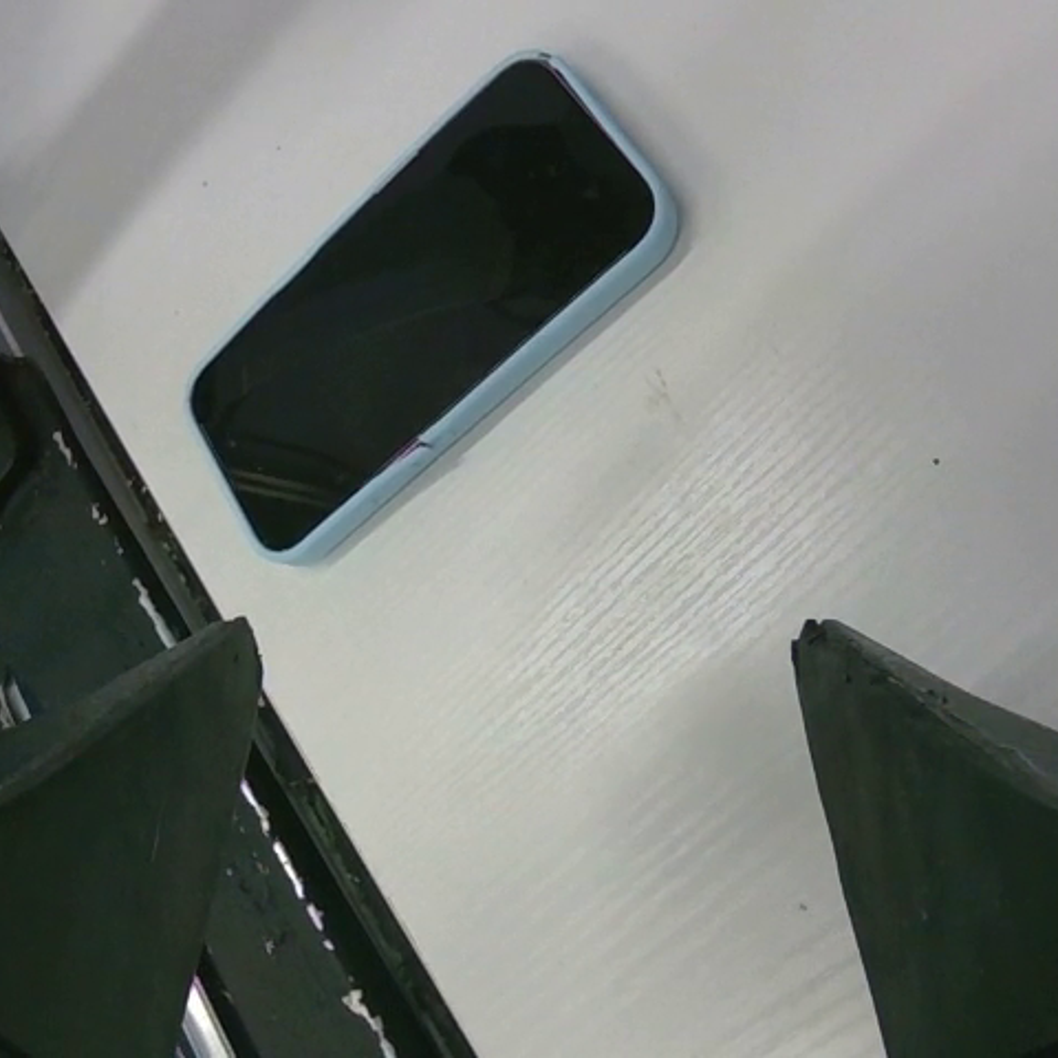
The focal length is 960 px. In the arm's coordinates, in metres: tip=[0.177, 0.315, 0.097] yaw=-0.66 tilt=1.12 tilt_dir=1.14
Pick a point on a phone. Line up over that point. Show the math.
Phone: at (503, 236)
Going straight down, the gripper lands at: (683, 662)
Offset right in the picture ~ -0.041 m
Offset up in the picture ~ 0.112 m
Picture right, in the arm's axes = (cos(yaw), sin(yaw)) = (cos(-0.66), sin(-0.66)) = (0.790, -0.613)
Picture up, in the arm's axes = (-sin(yaw), cos(yaw)) = (0.613, 0.790)
Move = offset right * picture right + offset up * picture up = -0.041 * (0.790, -0.613) + 0.112 * (0.613, 0.790) = (0.036, 0.114) m
New position = tip + move = (0.177, 0.315) + (0.036, 0.114) = (0.213, 0.429) m
Length of the move = sqrt(0.036**2 + 0.114**2) = 0.120 m
Lined up before the move (within 0.02 m)? 0.120 >= 0.02, so no
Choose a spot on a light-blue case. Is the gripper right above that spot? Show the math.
Light-blue case: at (543, 347)
Going straight down, the gripper lands at: (683, 662)
Offset right in the picture ~ -0.033 m
Offset up in the picture ~ 0.081 m
Picture right, in the arm's axes = (cos(yaw), sin(yaw)) = (cos(-0.66), sin(-0.66)) = (0.790, -0.613)
Picture up, in the arm's axes = (-sin(yaw), cos(yaw)) = (0.613, 0.790)
Move = offset right * picture right + offset up * picture up = -0.033 * (0.790, -0.613) + 0.081 * (0.613, 0.790) = (0.024, 0.084) m
New position = tip + move = (0.177, 0.315) + (0.024, 0.084) = (0.201, 0.399) m
Length of the move = sqrt(0.024**2 + 0.084**2) = 0.087 m
Lined up (within 0.02 m)? 0.087 >= 0.02, so no
